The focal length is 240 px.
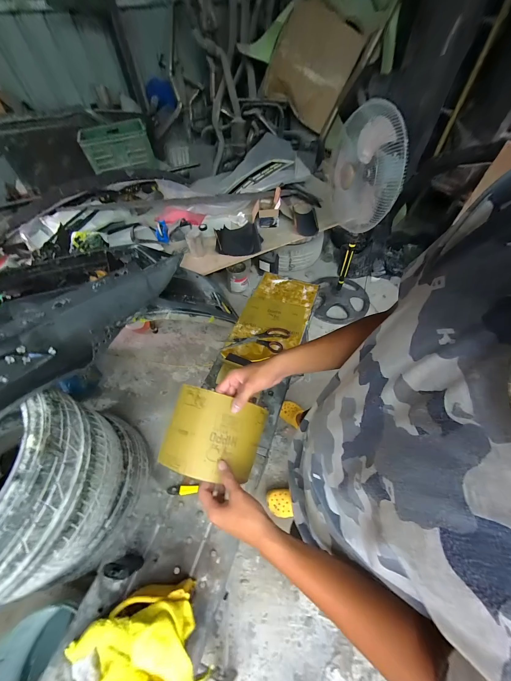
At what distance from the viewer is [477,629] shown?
0.14 metres

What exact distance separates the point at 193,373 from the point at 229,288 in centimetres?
76.6

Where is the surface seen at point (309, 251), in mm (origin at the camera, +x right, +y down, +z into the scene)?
(428, -708, 1917)

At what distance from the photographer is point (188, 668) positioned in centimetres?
37.5

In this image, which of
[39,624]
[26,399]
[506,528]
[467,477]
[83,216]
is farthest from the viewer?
[83,216]

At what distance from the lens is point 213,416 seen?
1.403 ft

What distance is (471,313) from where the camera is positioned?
0.612 feet

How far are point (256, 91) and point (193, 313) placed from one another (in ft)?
6.76

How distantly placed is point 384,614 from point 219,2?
9.903ft

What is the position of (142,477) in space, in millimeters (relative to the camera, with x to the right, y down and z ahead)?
(-491, 591, 1046)

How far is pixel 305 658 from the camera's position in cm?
84.2

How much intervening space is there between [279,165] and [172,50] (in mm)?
1169

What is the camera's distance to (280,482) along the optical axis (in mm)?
1162

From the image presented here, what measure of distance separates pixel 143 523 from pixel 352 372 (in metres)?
0.57

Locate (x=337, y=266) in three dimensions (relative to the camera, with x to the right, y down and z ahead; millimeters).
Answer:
(700, -633, 2051)

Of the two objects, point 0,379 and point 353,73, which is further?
point 353,73

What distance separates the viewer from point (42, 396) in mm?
694

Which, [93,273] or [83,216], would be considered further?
[83,216]

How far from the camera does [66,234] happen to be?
1.57 meters

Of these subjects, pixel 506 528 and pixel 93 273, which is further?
pixel 93 273

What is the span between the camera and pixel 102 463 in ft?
2.83

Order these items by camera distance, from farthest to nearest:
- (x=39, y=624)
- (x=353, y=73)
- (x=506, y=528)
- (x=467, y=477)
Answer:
(x=353, y=73), (x=39, y=624), (x=467, y=477), (x=506, y=528)

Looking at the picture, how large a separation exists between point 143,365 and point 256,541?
1.45 m
